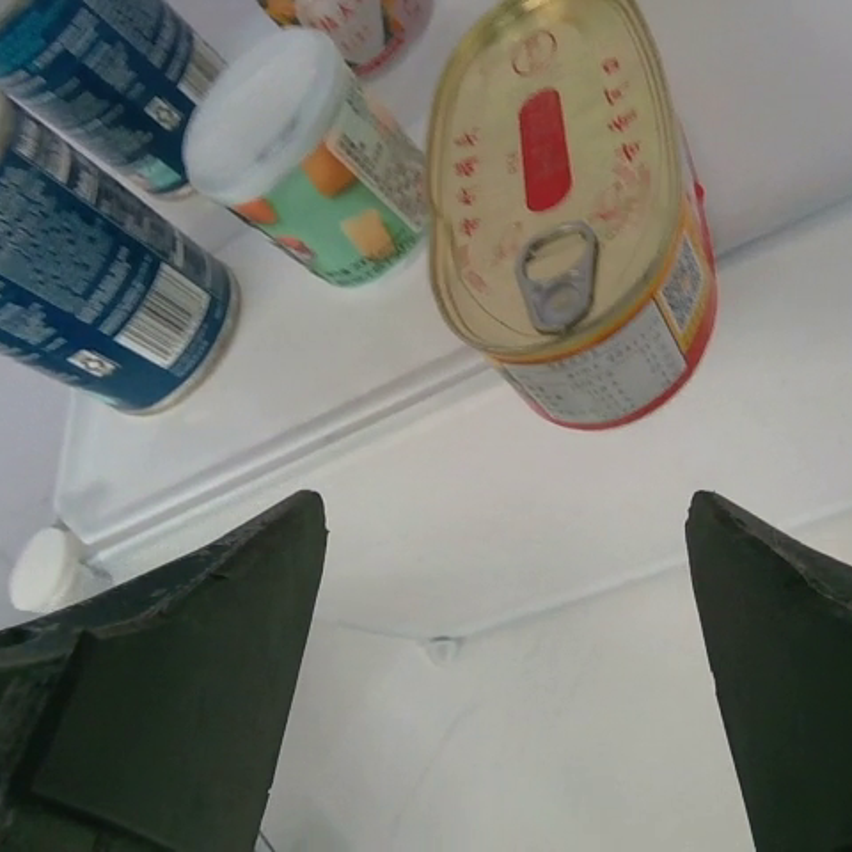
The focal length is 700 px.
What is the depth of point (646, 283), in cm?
15.2
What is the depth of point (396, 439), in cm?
25.2
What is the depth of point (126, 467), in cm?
30.3
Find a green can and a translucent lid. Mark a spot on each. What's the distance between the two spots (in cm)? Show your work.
Green can: at (288, 142), depth ≈ 21.9 cm
Translucent lid: at (268, 110), depth ≈ 22.7 cm
Offset in the image plane ≈ 1.7 cm
Depth offset = 22.7 − 21.9 = 0.8 cm
Total distance = √(offset in the image plane² + depth offset²) = √(1.7² + 0.8²) = 1.9 cm
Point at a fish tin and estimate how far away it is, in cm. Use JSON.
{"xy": [71, 279], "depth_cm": 24.9}
